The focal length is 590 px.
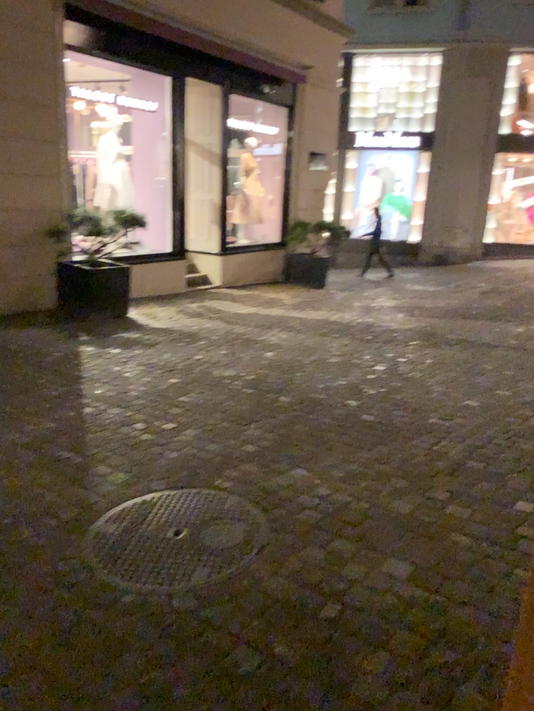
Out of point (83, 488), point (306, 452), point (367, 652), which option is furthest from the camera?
point (306, 452)

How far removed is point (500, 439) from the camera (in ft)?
10.6

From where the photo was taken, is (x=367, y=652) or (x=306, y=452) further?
(x=306, y=452)

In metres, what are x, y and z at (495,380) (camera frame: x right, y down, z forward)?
(1.67, 0.24, 4.27)

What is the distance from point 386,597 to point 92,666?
0.91m

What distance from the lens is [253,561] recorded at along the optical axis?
206 cm

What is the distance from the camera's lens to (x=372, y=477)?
2.72 m

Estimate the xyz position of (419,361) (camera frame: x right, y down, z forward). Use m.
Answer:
(1.24, 0.11, 4.70)

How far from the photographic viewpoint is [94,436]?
3148 millimetres

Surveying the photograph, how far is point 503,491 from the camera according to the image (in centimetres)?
263

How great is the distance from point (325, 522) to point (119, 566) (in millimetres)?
795

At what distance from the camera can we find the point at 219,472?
9.02ft

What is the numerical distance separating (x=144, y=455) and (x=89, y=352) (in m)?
2.06

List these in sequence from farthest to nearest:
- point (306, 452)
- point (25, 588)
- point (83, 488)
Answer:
point (306, 452) > point (83, 488) > point (25, 588)

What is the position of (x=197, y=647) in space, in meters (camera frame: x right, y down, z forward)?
(-0.20, 0.86, 1.67)

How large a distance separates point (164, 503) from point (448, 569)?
1.15m

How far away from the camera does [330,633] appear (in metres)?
1.72

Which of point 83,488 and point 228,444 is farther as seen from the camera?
point 228,444

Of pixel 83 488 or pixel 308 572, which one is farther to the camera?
pixel 83 488

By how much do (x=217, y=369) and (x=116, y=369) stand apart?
2.41 ft

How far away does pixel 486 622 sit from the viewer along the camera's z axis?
178 cm

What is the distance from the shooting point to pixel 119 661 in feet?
5.35

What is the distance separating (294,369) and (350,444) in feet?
4.52
